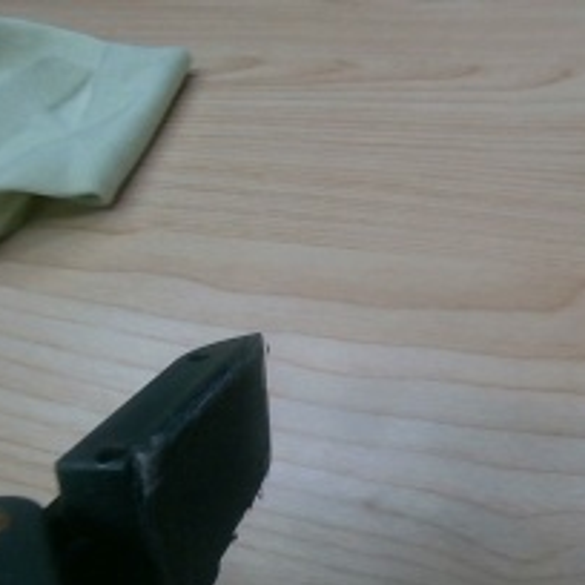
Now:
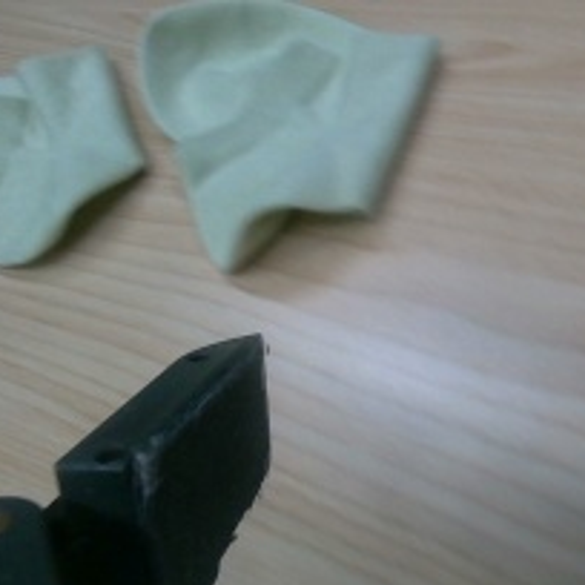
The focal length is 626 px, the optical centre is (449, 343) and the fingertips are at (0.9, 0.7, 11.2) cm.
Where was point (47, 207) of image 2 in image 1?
out of view
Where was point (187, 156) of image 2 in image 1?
out of view
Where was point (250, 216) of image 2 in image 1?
out of view
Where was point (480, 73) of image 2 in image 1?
[231, 82]
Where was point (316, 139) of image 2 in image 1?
[58, 138]
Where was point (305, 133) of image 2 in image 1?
[47, 134]
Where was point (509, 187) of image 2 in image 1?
[248, 172]
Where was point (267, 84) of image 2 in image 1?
[12, 94]
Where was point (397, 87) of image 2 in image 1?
[143, 90]
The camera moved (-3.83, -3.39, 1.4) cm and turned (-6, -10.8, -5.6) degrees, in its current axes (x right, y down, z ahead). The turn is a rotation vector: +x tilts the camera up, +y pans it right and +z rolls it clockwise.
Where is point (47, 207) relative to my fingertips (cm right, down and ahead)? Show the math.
In image 1: out of view, so can't triangulate
Estimated depth: about 20.8 cm
Right of the camera: about -13.5 cm
Down from the camera: about -4.6 cm
Offset = (right, down, depth) - fingertips = (-13.5, -4.6, 20.8) - (0.9, 0.7, 11.2) = (-14.4, -5.3, 9.6) cm
Between the fingers? no
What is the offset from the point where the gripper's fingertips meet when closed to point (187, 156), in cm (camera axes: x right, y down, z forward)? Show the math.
In image 1: out of view, so can't triangulate
Estimated depth: about 21.0 cm
Right of the camera = (x - centre x) * depth / focal length = (187 - 449) * 21.0 / 626 = -8.8 cm
Down from the camera = (y - centre y) * depth / focal length = (156 - 343) * 21.0 / 626 = -6.3 cm
Offset = (right, down, depth) - fingertips = (-8.8, -6.3, 21.0) - (0.9, 0.7, 11.2) = (-9.7, -7.0, 9.8) cm
Between the fingers? no
